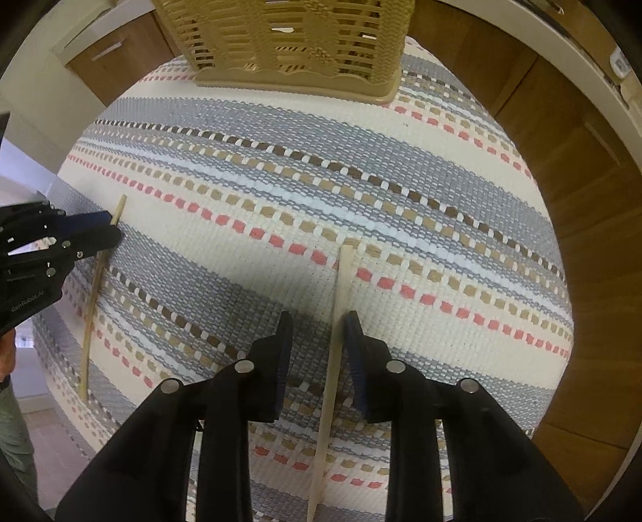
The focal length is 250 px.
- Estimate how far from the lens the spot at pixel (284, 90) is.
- The camera is 161 mm from the spot at pixel (284, 90).
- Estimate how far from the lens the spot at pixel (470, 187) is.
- The camera is 140 mm from the spot at pixel (470, 187).
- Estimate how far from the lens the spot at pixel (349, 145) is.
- The camera is 150 mm from the spot at pixel (349, 145).
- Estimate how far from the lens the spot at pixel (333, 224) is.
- The camera is 141 mm from the spot at pixel (333, 224).
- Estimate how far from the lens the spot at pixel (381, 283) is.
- The camera is 133 mm from the spot at pixel (381, 283).
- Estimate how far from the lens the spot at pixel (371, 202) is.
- The camera is 142 mm from the spot at pixel (371, 202).
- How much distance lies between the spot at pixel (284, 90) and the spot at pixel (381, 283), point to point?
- It comes to 163 mm.
